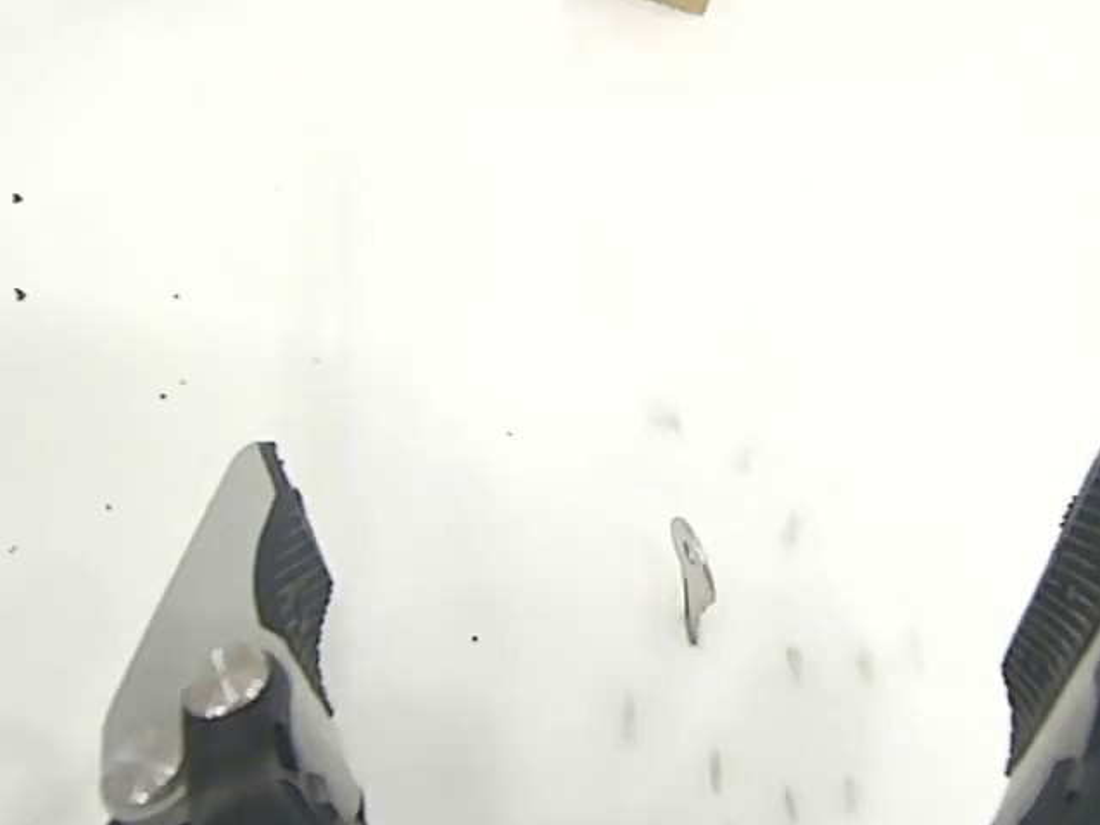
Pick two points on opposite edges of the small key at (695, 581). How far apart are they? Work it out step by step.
Physical span ≈ 2.3 cm
Edges: (687, 522), (702, 623)
Span in the image = sqrt((702 - 687)^2 + (623 - 522)^2) = 102 px
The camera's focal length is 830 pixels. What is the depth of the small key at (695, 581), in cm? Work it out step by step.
Depth = focal length * physical span / span in the image = 830 * 2.3 / 102 = 18.7 cm
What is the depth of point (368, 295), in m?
0.199
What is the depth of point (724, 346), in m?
0.209
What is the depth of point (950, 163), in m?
0.241
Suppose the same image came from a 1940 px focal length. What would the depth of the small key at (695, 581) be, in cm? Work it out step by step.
Depth = focal length * physical span / span in the image = 1940 * 2.3 / 102 = 43.7 cm
